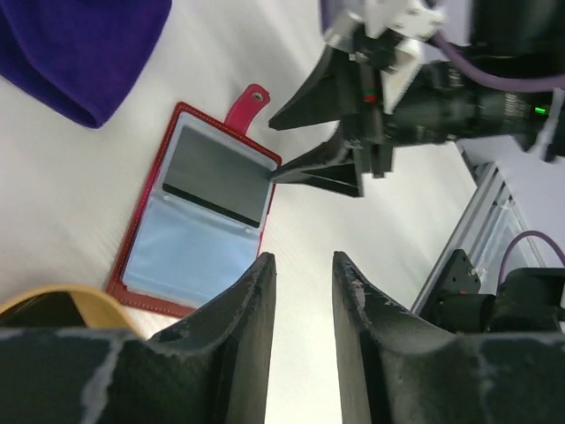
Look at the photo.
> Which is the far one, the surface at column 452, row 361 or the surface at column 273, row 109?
surface at column 273, row 109
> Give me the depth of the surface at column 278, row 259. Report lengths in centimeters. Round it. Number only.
34
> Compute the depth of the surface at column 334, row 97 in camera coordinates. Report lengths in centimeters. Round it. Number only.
29
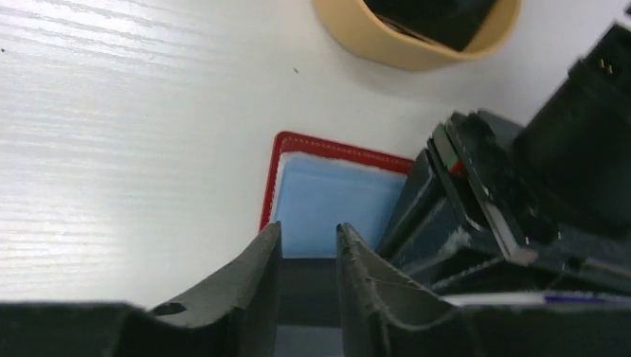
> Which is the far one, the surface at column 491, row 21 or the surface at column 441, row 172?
surface at column 491, row 21
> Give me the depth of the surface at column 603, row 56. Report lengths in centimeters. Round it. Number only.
14
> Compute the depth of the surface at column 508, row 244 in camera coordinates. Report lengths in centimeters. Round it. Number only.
13
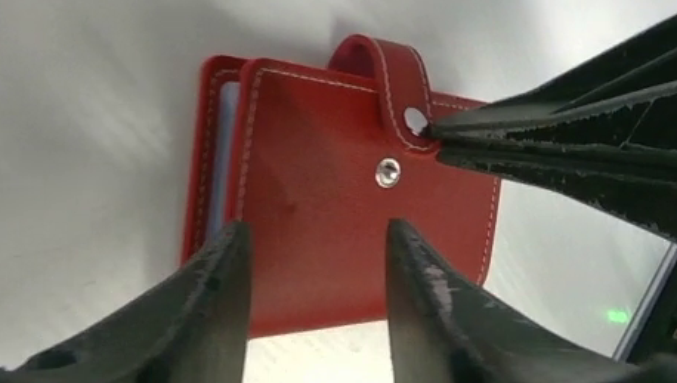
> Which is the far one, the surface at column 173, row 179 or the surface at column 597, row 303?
surface at column 597, row 303
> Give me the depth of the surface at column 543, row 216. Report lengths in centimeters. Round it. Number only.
28
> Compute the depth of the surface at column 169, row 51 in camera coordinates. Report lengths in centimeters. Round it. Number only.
16
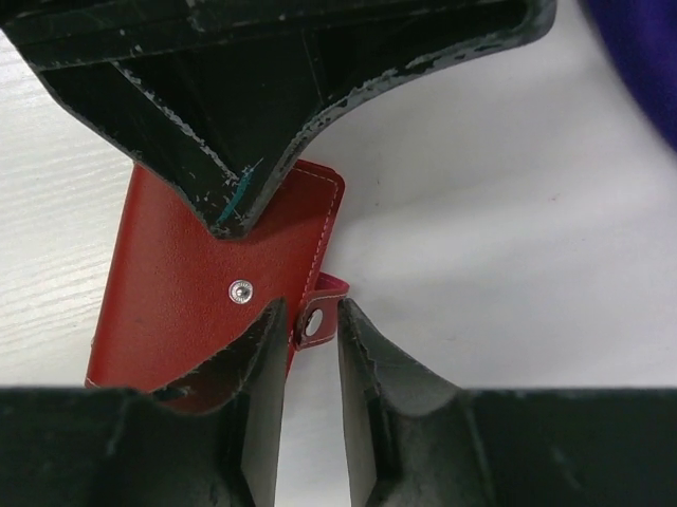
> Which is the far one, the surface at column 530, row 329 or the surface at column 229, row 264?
surface at column 530, row 329
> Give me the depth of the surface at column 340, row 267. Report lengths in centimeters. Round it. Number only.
19
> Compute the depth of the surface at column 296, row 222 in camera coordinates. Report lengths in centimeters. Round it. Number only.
17
